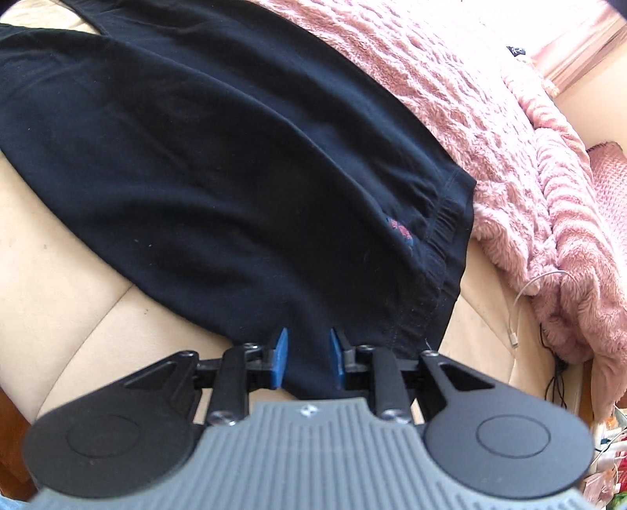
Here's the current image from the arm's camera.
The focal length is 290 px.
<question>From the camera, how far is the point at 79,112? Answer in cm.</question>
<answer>I'd estimate 18.1 centimeters.</answer>
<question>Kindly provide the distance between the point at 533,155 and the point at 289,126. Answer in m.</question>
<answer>Close to 0.830 meters.</answer>
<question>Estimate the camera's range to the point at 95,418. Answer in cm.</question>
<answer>Approximately 4.7 centimeters.</answer>
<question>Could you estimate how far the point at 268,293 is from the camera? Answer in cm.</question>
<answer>Its depth is about 20.1 centimeters.</answer>
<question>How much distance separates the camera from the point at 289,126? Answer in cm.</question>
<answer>I'd estimate 22.2 centimeters.</answer>
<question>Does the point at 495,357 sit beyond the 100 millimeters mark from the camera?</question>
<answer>Yes</answer>
